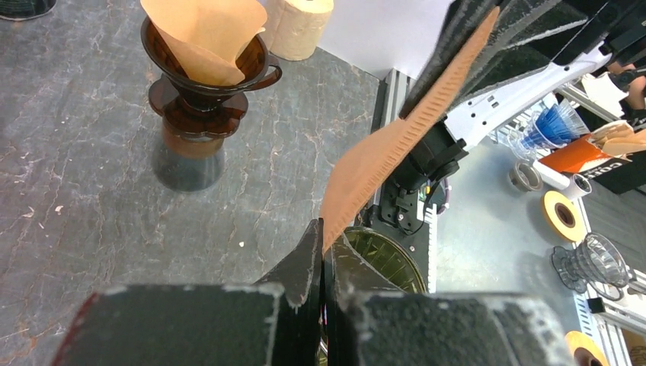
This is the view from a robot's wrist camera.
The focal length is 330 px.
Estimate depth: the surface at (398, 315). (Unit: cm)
Its depth is about 3.1 cm.
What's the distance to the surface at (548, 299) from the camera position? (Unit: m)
The camera is 0.615 m from the surface at (548, 299).
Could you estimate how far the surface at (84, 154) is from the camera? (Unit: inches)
It's roughly 15.7 in from the lens.
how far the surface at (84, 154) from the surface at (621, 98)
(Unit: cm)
About 164.6 cm, straight-line.
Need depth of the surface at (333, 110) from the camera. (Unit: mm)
I'd say 620 mm.
